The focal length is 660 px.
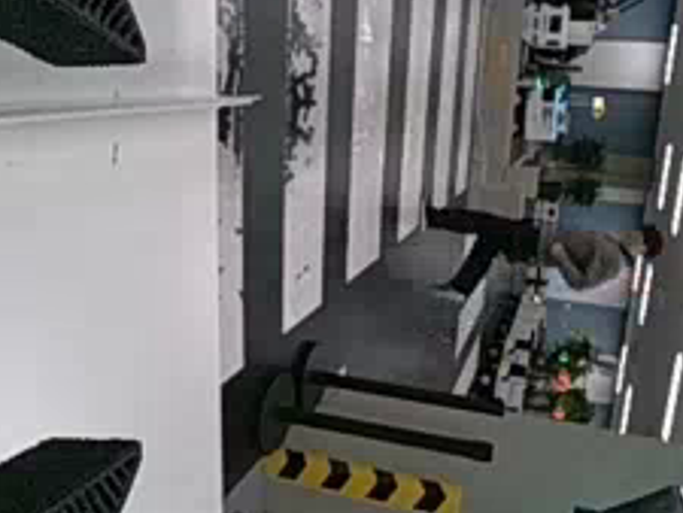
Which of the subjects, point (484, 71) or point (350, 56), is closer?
point (350, 56)

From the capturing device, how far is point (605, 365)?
525.14 inches

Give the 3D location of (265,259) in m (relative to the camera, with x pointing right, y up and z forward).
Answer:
(-0.275, -0.011, 2.461)

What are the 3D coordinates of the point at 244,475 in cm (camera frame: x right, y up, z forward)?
(-36.4, -83.2, 253.7)

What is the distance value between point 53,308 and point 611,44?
48.443ft

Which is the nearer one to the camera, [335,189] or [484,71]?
[335,189]

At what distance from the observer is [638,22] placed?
13024 mm

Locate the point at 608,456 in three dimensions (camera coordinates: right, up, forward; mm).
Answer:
(1149, -863, 2752)

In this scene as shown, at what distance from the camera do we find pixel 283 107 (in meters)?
2.436

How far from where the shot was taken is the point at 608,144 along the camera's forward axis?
13.578 meters

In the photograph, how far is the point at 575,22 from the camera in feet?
29.248

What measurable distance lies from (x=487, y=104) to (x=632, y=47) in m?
8.332

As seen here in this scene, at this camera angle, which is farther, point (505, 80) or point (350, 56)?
point (505, 80)

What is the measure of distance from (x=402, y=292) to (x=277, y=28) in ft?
8.230

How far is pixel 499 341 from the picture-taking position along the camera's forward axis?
1046.1 centimetres

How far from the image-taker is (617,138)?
1349.6cm

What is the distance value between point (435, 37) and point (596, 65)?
10.440 m

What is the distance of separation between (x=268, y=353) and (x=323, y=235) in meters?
0.632

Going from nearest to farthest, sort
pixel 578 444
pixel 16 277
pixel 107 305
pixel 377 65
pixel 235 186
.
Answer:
pixel 16 277
pixel 107 305
pixel 235 186
pixel 578 444
pixel 377 65

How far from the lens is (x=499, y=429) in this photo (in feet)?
9.815

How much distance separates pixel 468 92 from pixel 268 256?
393.0 cm

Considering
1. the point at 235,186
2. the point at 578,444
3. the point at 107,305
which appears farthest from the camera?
the point at 578,444

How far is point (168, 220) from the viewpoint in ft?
1.832
